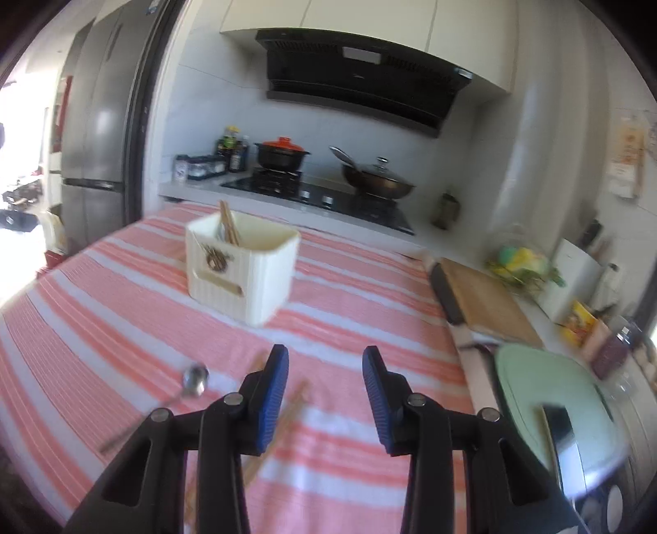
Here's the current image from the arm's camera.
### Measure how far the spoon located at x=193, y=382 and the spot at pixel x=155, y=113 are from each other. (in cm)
About 91.0 cm.

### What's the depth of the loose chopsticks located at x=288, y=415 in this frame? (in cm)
26.1 cm.

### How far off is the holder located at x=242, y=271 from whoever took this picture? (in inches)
Roughly 12.9 in.

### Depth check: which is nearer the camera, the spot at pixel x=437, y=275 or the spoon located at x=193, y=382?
The spoon located at x=193, y=382 is in front.

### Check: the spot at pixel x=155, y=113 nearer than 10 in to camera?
Nope.

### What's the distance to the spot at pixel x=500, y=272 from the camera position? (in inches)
Maybe 27.2 in.

